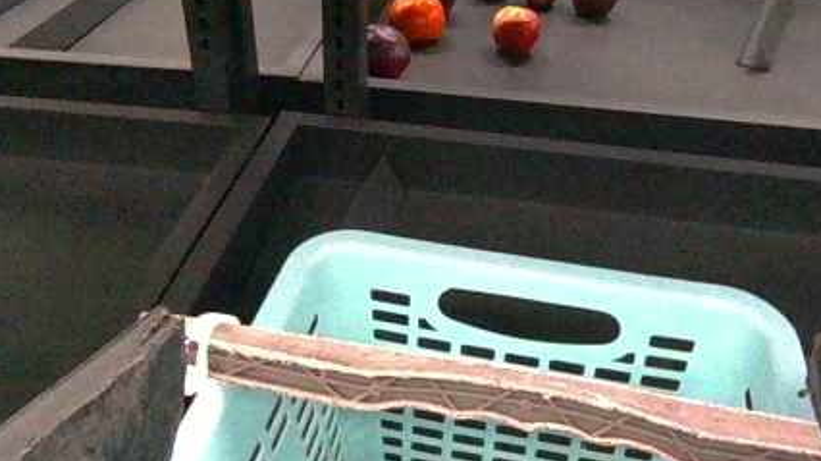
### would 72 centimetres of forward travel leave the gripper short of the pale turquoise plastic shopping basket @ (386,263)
No.

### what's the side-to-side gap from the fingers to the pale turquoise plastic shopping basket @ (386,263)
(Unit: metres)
0.032 metres left.

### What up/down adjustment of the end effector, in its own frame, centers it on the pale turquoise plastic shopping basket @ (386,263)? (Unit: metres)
0.216 metres down.

